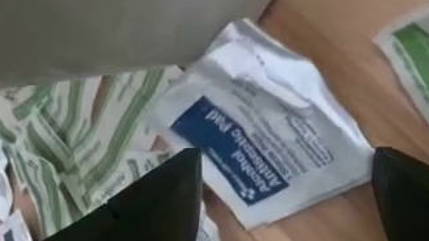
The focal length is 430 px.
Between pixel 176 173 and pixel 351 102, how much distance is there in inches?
2.06

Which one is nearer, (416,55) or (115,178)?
(416,55)

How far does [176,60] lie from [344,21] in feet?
0.16

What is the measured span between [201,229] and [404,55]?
3.62 inches

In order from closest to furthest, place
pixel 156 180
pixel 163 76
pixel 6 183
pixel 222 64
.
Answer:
pixel 156 180 < pixel 222 64 < pixel 163 76 < pixel 6 183

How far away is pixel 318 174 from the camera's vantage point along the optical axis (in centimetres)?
12.0

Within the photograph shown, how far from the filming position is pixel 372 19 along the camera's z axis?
10.6 cm

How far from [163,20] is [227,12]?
0.02 meters

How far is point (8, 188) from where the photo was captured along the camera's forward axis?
0.25 m

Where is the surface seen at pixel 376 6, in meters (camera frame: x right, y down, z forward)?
(0.042, -0.029, 0.105)

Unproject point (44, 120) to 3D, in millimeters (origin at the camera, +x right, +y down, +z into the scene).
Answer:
(-83, 0, 217)

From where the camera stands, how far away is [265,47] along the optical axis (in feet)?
0.40

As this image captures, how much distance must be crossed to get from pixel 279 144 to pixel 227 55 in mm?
31

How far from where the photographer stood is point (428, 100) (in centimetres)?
9.8

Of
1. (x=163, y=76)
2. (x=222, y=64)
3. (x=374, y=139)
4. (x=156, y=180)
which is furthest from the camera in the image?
(x=163, y=76)

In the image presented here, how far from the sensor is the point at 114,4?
87 mm

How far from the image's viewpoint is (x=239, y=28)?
125 millimetres

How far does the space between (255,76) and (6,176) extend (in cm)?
18.7

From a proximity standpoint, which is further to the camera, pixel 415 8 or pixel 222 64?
pixel 222 64

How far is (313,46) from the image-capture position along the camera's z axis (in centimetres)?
11.8

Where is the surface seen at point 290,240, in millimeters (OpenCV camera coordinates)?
(24, 36, 129)

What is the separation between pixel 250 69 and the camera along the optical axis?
0.410 feet

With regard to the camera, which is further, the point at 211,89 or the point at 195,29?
the point at 211,89
